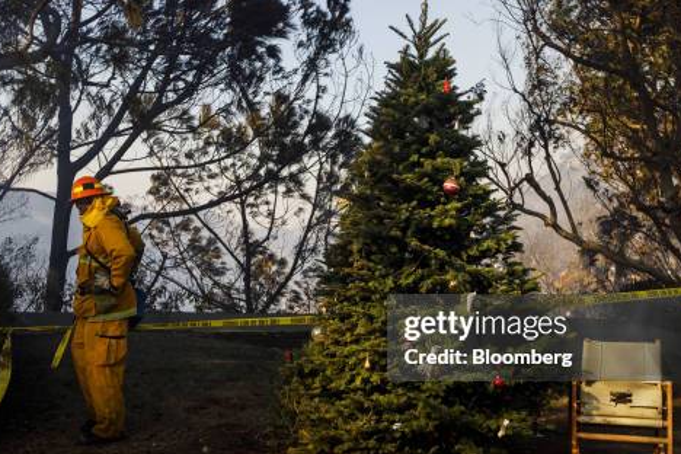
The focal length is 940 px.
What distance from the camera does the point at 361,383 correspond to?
6004 mm

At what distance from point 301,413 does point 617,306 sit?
780cm

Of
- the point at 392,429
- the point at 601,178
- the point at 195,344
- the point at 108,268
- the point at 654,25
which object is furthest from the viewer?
the point at 601,178

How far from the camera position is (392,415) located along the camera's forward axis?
5860mm

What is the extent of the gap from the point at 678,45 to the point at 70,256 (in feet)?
34.5

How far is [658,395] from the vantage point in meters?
6.32

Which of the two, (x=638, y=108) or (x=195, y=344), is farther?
(x=638, y=108)

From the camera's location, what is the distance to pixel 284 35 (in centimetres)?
1470

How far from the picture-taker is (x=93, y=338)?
7.47 metres

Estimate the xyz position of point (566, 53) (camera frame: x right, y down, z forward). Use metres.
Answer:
(3.20, -2.46, 13.40)

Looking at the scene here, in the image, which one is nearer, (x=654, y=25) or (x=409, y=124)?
(x=409, y=124)

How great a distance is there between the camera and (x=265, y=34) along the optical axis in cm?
1476

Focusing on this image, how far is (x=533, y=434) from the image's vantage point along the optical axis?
19.8ft

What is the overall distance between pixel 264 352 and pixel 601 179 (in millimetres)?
8285

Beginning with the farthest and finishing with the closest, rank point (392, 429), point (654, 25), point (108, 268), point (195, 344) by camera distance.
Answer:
point (654, 25) → point (195, 344) → point (108, 268) → point (392, 429)

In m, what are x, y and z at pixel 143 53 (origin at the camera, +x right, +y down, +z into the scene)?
(-2.97, -2.62, 14.02)

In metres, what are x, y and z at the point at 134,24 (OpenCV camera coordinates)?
(-2.12, -2.09, 9.61)

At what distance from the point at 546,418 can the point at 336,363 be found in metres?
2.76

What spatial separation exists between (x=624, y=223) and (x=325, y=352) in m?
13.0

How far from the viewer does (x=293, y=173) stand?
16.7m

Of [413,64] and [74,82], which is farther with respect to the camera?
[74,82]

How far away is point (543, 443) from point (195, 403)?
130 inches

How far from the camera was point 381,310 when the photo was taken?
6074 millimetres
